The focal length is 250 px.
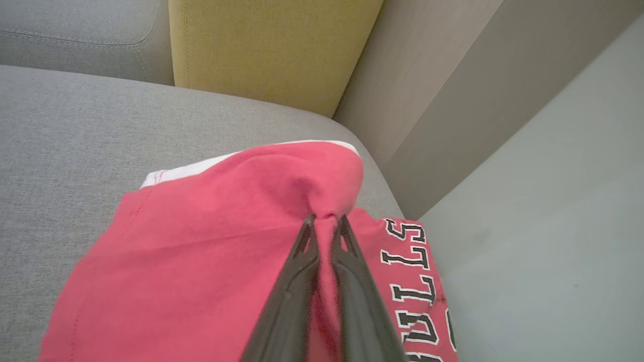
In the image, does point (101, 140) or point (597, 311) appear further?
point (597, 311)

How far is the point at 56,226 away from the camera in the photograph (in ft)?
0.527

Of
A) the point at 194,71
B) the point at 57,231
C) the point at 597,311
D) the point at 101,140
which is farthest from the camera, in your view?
the point at 194,71

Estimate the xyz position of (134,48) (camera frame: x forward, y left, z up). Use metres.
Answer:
(0.400, 0.313, 0.257)

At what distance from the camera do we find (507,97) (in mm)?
338

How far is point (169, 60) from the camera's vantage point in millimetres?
453

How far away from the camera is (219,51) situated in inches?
14.24

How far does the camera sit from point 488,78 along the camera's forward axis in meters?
0.312

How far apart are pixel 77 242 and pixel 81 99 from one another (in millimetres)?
171

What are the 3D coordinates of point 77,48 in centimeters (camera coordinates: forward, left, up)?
(35.3, 37.1, 23.3)

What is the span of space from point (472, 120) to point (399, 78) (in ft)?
0.412

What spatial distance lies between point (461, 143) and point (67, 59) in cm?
62.2

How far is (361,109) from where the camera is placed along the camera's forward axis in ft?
1.499

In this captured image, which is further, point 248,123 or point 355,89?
point 355,89

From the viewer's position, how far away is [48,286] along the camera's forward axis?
141mm

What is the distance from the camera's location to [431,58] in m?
0.320

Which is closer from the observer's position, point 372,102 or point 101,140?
point 101,140

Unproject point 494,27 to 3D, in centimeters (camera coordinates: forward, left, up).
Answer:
(26.0, -18.8, 19.0)

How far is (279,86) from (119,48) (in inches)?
10.34

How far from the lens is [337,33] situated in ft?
1.251

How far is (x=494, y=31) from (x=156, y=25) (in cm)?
55.9

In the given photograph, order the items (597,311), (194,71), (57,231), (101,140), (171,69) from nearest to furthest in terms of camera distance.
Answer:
(57,231) < (101,140) < (597,311) < (194,71) < (171,69)

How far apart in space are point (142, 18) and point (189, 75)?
7.22 inches
